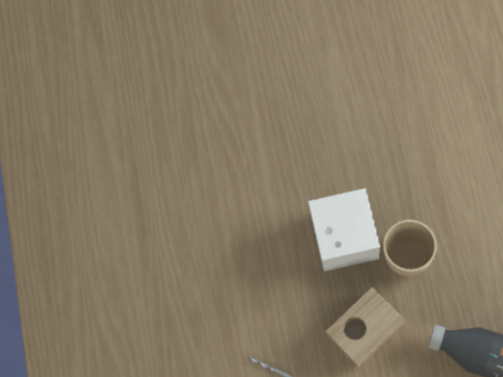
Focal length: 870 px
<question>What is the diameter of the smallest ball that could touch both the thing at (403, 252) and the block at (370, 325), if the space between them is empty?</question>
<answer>around 3.4 cm</answer>
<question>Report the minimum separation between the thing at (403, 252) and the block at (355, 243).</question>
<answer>around 0.5 cm</answer>
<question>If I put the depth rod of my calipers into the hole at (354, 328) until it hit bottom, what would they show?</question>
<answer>around 2.4 cm</answer>
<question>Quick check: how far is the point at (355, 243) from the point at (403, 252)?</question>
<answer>around 9.0 cm</answer>
